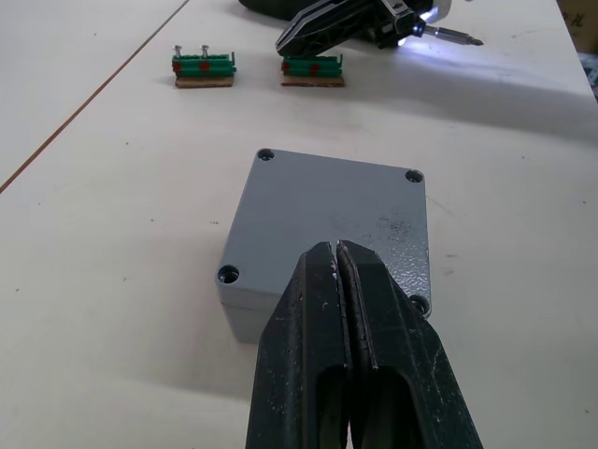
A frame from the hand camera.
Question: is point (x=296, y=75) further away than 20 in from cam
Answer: No

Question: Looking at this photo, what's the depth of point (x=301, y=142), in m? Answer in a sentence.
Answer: Seen from the camera, point (x=301, y=142) lies at a depth of 0.249 m.

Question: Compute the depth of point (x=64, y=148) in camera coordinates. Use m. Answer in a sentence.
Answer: Point (x=64, y=148) is at a depth of 0.238 m.

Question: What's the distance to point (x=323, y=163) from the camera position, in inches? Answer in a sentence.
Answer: Point (x=323, y=163) sits 6.4 in from the camera.

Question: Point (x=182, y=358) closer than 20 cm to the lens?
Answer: Yes

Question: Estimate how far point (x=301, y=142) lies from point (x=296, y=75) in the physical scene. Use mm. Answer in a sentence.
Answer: A straight line from point (x=296, y=75) to point (x=301, y=142) would be 73 mm long.

